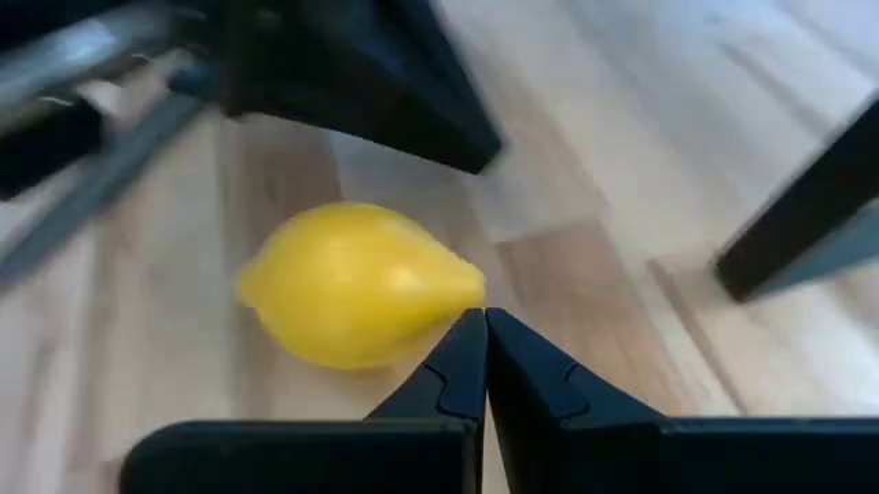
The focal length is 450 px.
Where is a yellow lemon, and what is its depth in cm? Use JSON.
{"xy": [352, 281], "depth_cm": 10.6}
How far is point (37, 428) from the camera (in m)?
0.126
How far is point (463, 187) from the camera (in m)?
0.168
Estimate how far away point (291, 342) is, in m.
0.112
